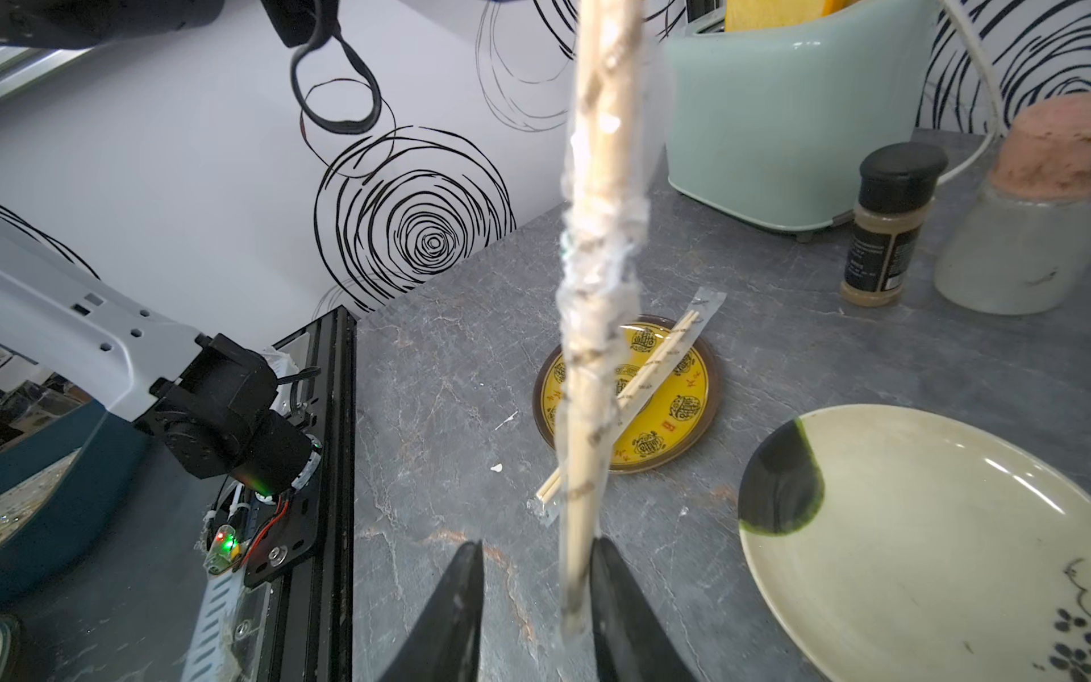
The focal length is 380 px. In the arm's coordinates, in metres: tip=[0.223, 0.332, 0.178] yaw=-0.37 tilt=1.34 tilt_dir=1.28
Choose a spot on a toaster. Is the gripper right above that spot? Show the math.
Toaster: at (768, 129)
Going straight down, the gripper lands: below the image
Error right in the image ≈ 0.190 m
Error up in the image ≈ 0.317 m
Image right, in the arm's axes = (cos(yaw), sin(yaw)) = (cos(-0.37), sin(-0.37)) = (0.932, -0.362)
Image up, in the arm's axes = (-sin(yaw), cos(yaw)) = (0.362, 0.932)
Move = error right × image right + error up × image up = 0.190 × (0.932, -0.362) + 0.317 × (0.362, 0.932) = (0.292, 0.227) m
New position = tip + move = (0.223, 0.332) + (0.292, 0.227) = (0.515, 0.559) m
Distance to move = √(0.292² + 0.227²) = 0.370 m
Lined up (within 0.02 m)? 0.370 ≥ 0.02, so no
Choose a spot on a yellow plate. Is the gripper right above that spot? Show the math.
Yellow plate: at (680, 427)
Going straight down, the gripper lands: below the image
Error right in the image ≈ 0.057 m
Error up in the image ≈ 0.138 m
Image right, in the arm's axes = (cos(yaw), sin(yaw)) = (cos(-0.37), sin(-0.37)) = (0.932, -0.362)
Image up, in the arm's axes = (-sin(yaw), cos(yaw)) = (0.362, 0.932)
Move = error right × image right + error up × image up = 0.057 × (0.932, -0.362) + 0.138 × (0.362, 0.932) = (0.103, 0.108) m
New position = tip + move = (0.223, 0.332) + (0.103, 0.108) = (0.326, 0.440) m
Distance to move = √(0.103² + 0.108²) = 0.149 m
Lined up (within 0.02 m)? 0.149 ≥ 0.02, so no
